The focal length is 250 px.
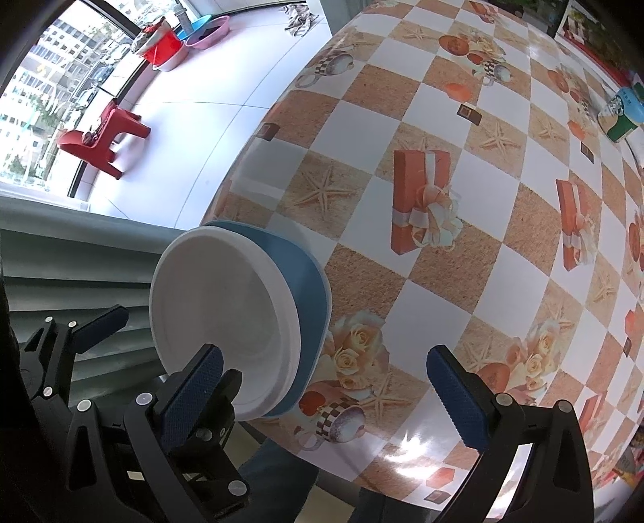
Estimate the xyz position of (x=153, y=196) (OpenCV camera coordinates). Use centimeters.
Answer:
(-90.5, -42.3, 106.1)

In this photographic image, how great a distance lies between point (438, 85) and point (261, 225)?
252 mm

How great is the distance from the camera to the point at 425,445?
189 mm

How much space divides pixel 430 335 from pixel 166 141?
5.075 ft

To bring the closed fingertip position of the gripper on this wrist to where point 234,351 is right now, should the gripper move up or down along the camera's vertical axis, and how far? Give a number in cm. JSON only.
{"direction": "down", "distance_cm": 3.3}

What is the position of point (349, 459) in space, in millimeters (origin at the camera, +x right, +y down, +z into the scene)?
(25, 185, 205)

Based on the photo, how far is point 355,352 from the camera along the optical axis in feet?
0.693

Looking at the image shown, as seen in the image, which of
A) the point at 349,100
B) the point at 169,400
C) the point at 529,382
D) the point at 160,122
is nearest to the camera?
the point at 169,400

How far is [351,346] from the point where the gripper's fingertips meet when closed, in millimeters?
90

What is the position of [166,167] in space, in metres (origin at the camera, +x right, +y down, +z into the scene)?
(-0.828, -0.572, 1.047)

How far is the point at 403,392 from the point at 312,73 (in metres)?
0.360

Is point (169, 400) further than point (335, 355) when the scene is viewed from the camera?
No

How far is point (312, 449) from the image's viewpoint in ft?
0.705

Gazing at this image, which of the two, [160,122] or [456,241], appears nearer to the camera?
[456,241]

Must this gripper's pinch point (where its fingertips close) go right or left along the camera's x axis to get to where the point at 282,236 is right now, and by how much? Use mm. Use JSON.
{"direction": "left", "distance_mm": 41}

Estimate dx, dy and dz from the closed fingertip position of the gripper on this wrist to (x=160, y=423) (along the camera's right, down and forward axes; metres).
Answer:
(-0.053, 0.010, -0.072)

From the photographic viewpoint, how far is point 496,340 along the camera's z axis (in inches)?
7.10

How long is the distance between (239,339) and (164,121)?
160.1 centimetres

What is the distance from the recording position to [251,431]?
0.706 m

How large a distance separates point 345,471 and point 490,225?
0.915 ft

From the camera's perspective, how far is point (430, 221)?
0.201 m

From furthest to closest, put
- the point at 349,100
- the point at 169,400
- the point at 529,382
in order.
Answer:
the point at 349,100
the point at 529,382
the point at 169,400

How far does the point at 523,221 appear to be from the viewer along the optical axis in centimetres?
17.8

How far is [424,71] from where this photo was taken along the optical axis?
0.204 m

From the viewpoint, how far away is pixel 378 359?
0.206 metres

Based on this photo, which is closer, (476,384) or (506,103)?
(476,384)
